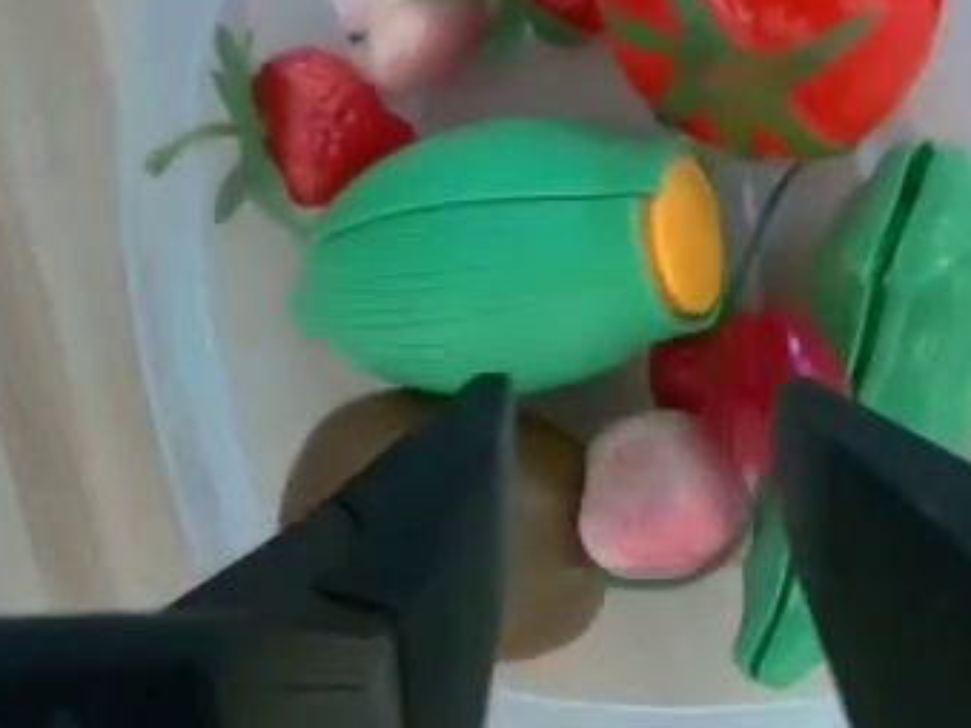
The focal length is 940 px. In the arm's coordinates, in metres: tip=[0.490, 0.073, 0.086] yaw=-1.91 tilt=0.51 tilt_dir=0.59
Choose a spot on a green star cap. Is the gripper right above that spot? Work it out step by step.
Green star cap: pixel (743, 90)
Going straight down, the gripper lands at: (762, 350)
Offset right in the image ≈ -0.001 m
Offset up in the image ≈ 0.041 m
Image right, in the arm's axes = (cos(yaw), sin(yaw)) = (cos(-1.91), sin(-1.91)) = (-0.333, -0.943)
Image up, in the arm's axes = (-sin(yaw), cos(yaw)) = (0.943, -0.333)
Move = offset right × image right + offset up × image up = -0.001 × (-0.333, -0.943) + 0.041 × (0.943, -0.333) = (0.039, -0.013) m
Target = tip + move = (0.490, 0.073) + (0.039, -0.013) = (0.529, 0.060) m
Distance to move = √(0.039² + (-0.013)²) = 0.041 m
Lined up (within 0.02 m)? 0.041 ≥ 0.02, so no
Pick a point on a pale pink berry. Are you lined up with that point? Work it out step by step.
Pale pink berry: pixel (663, 494)
Going straight down, the gripper lands at: (762, 350)
Offset right in the image ≈ -0.015 m
Offset up in the image ≈ -0.024 m
Image right, in the arm's axes = (cos(yaw), sin(yaw)) = (cos(-1.91), sin(-1.91)) = (-0.333, -0.943)
Image up, in the arm's axes = (-sin(yaw), cos(yaw)) = (0.943, -0.333)
Move = offset right × image right + offset up × image up = -0.015 × (-0.333, -0.943) + (-0.024) × (0.943, -0.333) = (-0.018, 0.022) m
Target = tip + move = (0.490, 0.073) + (-0.018, 0.022) = (0.472, 0.095) m
Distance to move = √((-0.018)² + 0.022²) = 0.028 m
Lined up (within 0.02 m)? 0.028 ≥ 0.02, so no
